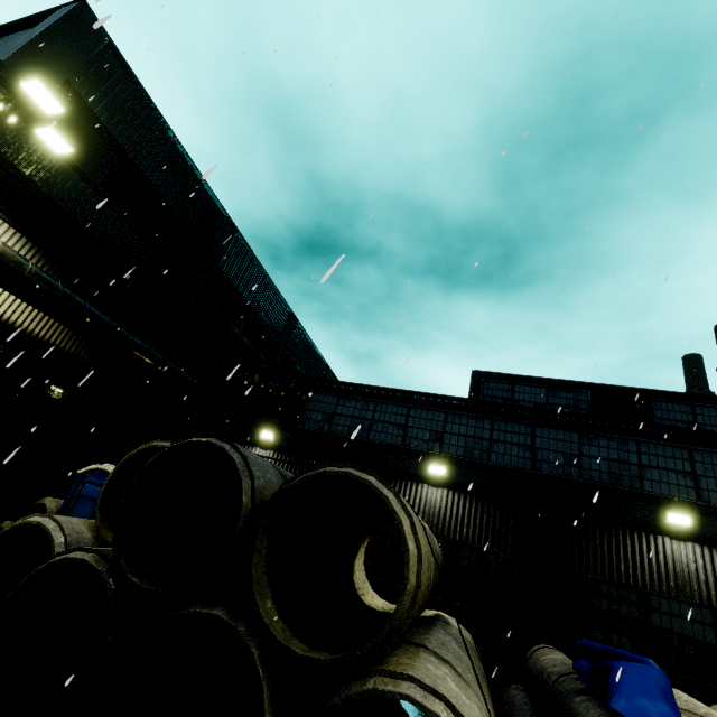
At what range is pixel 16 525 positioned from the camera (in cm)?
620

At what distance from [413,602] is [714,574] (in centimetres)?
943

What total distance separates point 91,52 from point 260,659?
16547 millimetres

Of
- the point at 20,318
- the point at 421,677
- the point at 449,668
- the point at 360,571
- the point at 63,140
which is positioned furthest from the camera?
the point at 20,318

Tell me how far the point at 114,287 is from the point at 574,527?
16.5m

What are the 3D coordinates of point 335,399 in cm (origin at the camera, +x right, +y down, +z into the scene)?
(-85, 151, 1323)

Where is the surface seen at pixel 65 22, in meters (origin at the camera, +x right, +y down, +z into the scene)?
(-8.63, -9.88, 10.55)

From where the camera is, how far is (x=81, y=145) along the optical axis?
456 inches

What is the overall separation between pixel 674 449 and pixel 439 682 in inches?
402

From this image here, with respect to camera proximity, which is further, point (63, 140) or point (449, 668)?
point (63, 140)

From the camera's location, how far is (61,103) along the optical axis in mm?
8148

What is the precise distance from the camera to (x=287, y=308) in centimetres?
2405

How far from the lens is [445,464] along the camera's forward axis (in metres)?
11.0

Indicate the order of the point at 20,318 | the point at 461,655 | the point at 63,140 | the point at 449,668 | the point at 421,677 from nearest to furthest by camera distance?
the point at 421,677 → the point at 449,668 → the point at 461,655 → the point at 63,140 → the point at 20,318

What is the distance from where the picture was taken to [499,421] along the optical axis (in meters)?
11.4

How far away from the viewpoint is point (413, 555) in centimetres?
379

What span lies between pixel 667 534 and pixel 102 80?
21308 mm

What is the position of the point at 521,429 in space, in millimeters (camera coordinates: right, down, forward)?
(5055, 2206, 11117)

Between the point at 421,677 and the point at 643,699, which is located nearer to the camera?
the point at 421,677

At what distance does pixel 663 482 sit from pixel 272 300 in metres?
19.8

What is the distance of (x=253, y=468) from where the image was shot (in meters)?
4.87

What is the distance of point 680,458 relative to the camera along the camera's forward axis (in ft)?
32.0

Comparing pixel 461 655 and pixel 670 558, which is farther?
pixel 670 558
